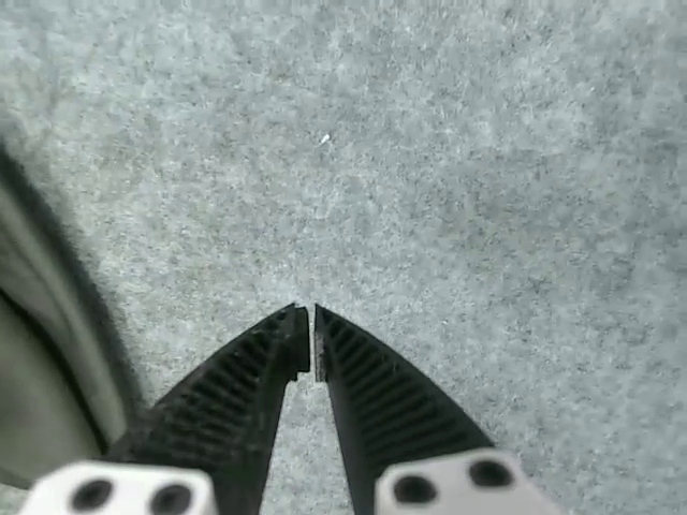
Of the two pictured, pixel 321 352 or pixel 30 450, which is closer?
pixel 321 352

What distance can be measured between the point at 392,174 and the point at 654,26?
0.302 ft

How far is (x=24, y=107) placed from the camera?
164 mm

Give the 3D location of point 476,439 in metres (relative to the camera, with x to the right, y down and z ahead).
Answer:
(0.024, 0.033, 0.086)

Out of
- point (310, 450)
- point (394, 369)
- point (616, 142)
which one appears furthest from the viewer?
point (310, 450)

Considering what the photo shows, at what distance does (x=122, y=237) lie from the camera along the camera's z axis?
175 mm

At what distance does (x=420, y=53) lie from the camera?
154mm

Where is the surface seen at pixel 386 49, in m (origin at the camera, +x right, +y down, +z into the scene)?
(0.016, -0.063, 0.154)

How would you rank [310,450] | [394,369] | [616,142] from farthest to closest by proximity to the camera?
[310,450] → [616,142] → [394,369]

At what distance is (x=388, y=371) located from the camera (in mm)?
107

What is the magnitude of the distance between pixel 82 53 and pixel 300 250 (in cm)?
9.5

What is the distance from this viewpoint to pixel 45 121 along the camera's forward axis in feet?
0.54

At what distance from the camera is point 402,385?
0.10m

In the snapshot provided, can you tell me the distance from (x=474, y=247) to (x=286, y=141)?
75mm

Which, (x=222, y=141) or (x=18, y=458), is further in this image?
(x=18, y=458)

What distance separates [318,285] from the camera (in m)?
0.18

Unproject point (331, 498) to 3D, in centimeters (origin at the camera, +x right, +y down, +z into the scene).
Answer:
(-0.3, 10.5, 20.7)

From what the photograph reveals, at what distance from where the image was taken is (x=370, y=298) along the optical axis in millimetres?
179

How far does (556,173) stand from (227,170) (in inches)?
4.37

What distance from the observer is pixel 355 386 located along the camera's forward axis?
0.10m

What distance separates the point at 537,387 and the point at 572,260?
0.05 metres

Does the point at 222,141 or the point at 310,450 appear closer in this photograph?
the point at 222,141
